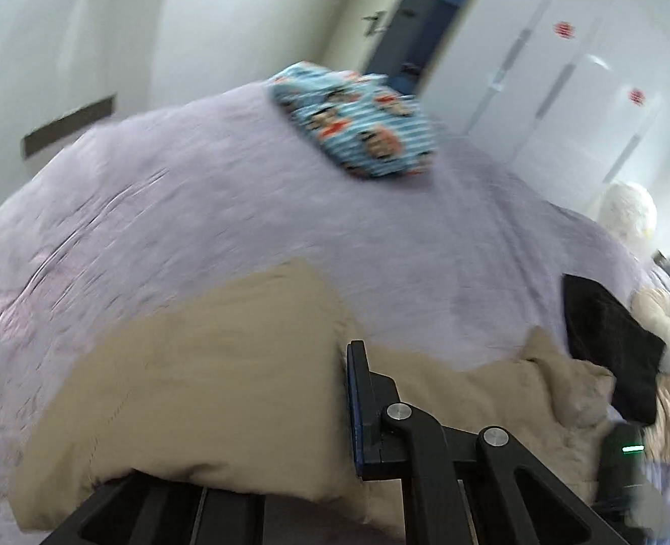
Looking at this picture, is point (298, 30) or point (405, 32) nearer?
point (298, 30)

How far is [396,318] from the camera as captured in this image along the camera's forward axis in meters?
0.319

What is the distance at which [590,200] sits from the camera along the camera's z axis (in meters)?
1.640

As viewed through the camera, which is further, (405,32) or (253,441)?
(405,32)

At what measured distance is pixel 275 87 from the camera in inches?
20.58

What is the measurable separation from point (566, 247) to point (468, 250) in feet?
1.591

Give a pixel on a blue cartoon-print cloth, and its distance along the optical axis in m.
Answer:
(362,132), 0.484 m

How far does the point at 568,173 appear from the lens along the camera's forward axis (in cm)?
161.5

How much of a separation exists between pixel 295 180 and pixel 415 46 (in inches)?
107.40

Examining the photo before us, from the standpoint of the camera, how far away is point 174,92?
3.260 ft

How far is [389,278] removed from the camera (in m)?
0.363

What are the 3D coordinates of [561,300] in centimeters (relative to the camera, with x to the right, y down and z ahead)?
(51.0, 6.3, 57.0)

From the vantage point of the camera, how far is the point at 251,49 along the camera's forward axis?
1.212 meters

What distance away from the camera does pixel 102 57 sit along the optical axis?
0.598 metres

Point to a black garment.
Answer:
(614,345)

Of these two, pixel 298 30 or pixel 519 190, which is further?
pixel 298 30

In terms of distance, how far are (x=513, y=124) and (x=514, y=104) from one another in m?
0.133

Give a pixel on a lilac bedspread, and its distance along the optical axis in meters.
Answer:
[230,208], 0.319 meters

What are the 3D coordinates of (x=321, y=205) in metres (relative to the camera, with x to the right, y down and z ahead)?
(-0.018, -0.091, 0.414)

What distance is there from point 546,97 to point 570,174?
0.558m
